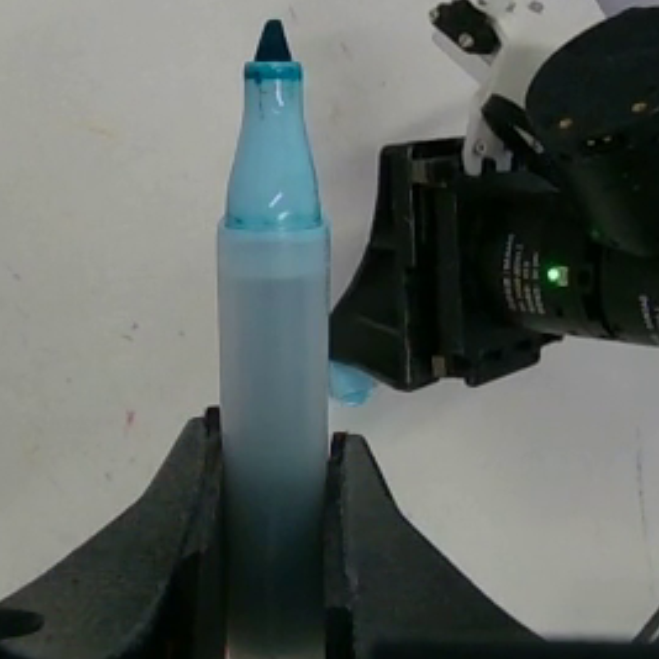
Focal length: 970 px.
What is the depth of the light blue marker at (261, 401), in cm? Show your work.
True span ≈ 1.3 cm
Endpoints: (220, 401), (327, 401)
Span in pixels = 327 - 220 = 107 px
Distance from the camera = focal length · true span / span in pixels = 970 · 1.3 / 107 = 11.8 cm
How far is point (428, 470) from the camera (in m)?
0.495
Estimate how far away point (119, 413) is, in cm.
41.2
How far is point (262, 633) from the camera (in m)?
0.120
